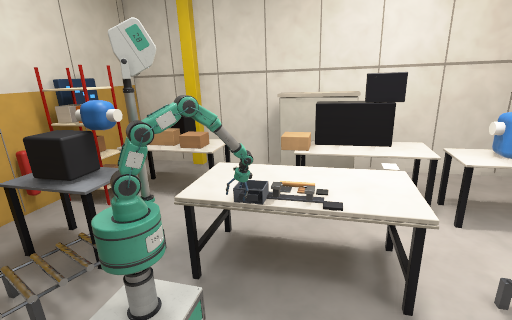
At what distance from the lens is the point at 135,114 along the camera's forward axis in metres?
1.555

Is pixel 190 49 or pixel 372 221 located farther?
pixel 190 49

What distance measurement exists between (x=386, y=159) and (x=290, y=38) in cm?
257.4

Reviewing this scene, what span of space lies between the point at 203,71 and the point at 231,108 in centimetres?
84.0

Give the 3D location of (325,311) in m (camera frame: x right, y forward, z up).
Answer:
(0.502, 2.016, -1.094)

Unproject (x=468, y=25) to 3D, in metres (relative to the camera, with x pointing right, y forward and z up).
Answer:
(2.971, 3.903, 1.880)

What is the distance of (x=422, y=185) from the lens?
13.511 feet

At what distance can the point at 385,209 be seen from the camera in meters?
1.824

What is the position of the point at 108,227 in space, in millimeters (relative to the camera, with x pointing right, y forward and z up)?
(-731, 1383, -334)

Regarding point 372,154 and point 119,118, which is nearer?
point 119,118

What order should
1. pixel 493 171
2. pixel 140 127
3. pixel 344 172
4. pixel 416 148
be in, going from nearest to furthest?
1. pixel 140 127
2. pixel 344 172
3. pixel 416 148
4. pixel 493 171

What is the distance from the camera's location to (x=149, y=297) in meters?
1.620

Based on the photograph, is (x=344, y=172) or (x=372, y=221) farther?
(x=344, y=172)

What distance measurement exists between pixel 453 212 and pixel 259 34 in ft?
12.491

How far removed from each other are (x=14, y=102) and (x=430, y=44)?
568.9 cm

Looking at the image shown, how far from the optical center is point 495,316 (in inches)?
75.68

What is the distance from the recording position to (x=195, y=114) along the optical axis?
4.990 feet

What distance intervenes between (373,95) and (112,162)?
446.6cm

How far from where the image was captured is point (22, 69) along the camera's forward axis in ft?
11.698

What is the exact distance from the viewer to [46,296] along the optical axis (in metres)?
2.262

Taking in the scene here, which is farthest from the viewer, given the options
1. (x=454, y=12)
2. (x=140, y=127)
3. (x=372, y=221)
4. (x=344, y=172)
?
(x=454, y=12)

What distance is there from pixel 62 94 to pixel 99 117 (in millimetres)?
2021

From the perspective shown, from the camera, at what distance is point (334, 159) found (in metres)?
4.497
